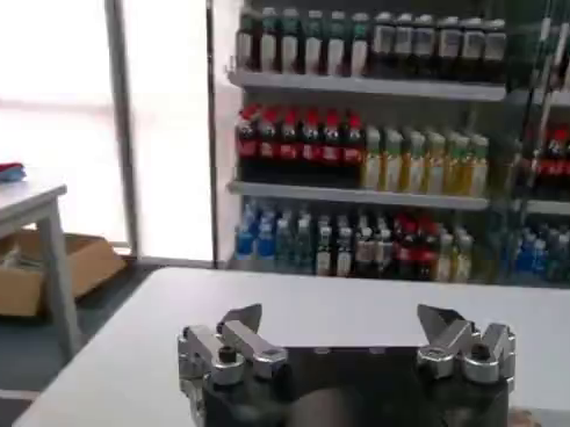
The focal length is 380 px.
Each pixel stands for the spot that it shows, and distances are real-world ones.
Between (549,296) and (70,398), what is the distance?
591 millimetres

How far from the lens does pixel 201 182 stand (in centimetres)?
202.5

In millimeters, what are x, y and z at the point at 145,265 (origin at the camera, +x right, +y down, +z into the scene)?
(-768, 288, 2198)

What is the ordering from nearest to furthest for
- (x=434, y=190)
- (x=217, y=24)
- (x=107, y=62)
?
(x=217, y=24), (x=434, y=190), (x=107, y=62)

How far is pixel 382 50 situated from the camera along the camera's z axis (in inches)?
47.00

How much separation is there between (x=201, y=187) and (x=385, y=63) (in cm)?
116.5

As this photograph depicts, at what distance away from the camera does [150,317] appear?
0.458 meters

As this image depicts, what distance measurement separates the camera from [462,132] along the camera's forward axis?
1.394 metres

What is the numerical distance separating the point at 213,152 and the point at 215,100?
15.8 centimetres

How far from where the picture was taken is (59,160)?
2.093m

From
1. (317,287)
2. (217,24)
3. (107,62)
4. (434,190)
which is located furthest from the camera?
(107,62)

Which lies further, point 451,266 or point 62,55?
point 62,55

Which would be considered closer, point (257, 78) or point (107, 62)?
point (257, 78)

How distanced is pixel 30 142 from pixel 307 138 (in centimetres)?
159.9

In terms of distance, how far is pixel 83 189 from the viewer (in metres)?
2.125

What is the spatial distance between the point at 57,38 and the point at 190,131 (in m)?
0.738

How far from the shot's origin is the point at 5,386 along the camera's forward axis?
1.436 meters

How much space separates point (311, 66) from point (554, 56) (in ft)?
2.321

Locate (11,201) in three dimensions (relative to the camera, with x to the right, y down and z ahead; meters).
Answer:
(-0.571, -0.025, 0.852)

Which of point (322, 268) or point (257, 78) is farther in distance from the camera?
point (322, 268)

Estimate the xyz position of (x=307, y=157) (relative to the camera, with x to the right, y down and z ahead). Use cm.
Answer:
(7.6, -18.7, 127.8)

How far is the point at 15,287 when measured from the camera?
1.736 m

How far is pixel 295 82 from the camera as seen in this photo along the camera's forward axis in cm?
122.3
